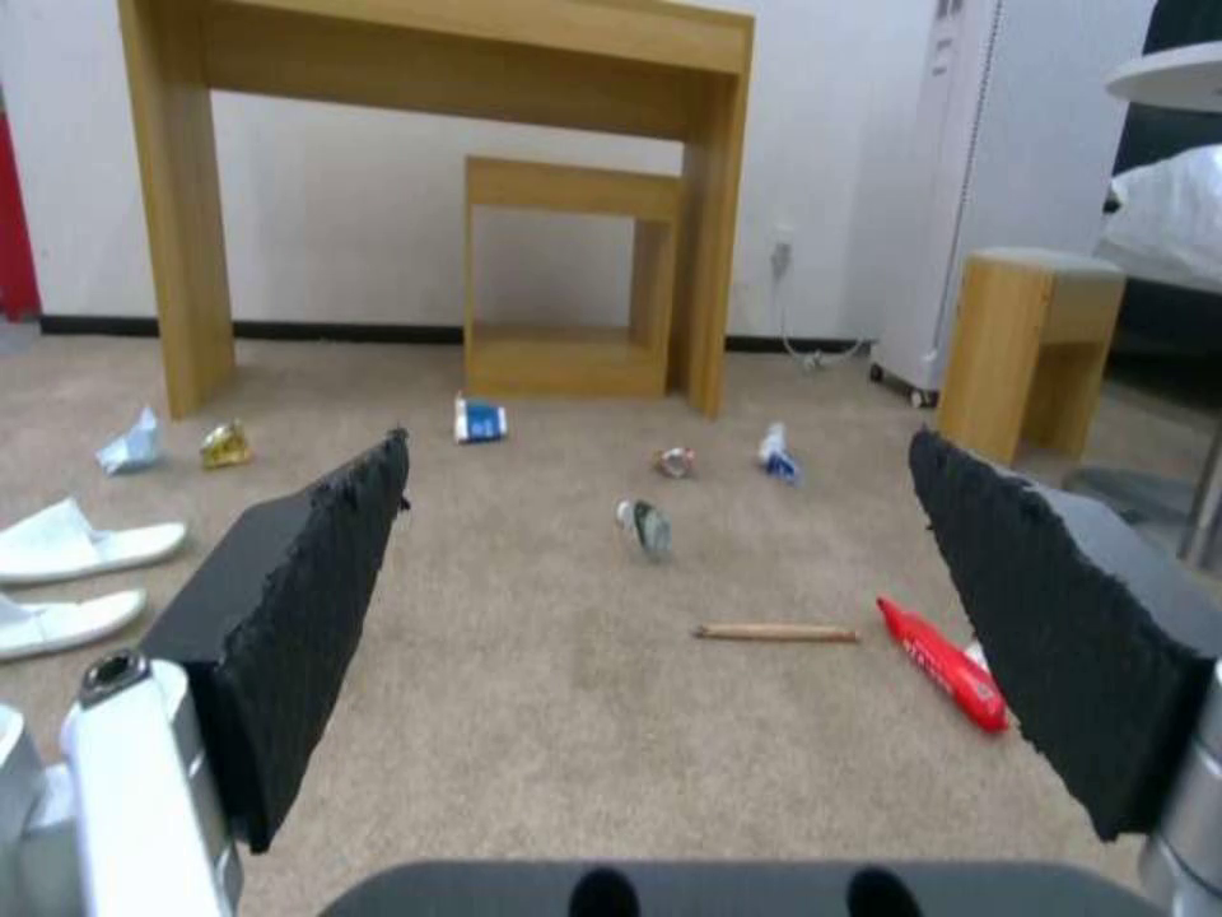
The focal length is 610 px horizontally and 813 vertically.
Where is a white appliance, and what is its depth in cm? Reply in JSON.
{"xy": [1016, 129], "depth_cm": 175.7}
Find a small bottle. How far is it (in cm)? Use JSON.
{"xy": [642, 520], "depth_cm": 104.0}
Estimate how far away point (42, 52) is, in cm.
165.0
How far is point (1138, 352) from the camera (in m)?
2.802
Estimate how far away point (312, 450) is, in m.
1.312
